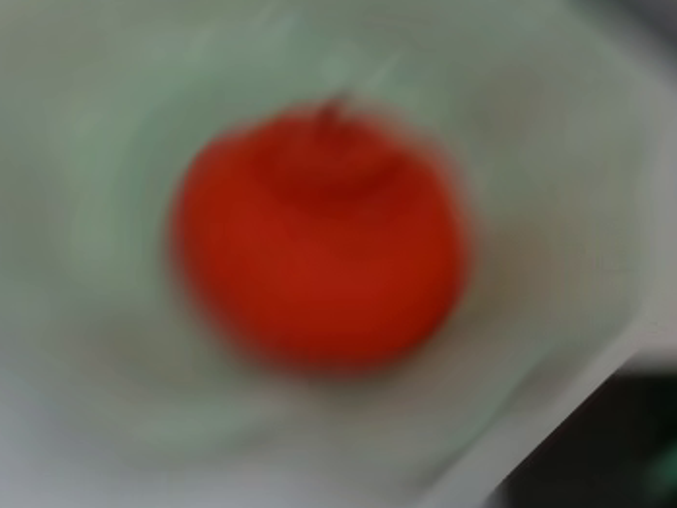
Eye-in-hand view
distance the surface at (293, 410) and the surface at (12, 53) -> 14 centimetres
Next, the distance between the surface at (257, 402) and the surface at (672, 346). -> 13 centimetres
Can you estimate how far the surface at (76, 194) is from the surface at (191, 59)? -> 6 centimetres
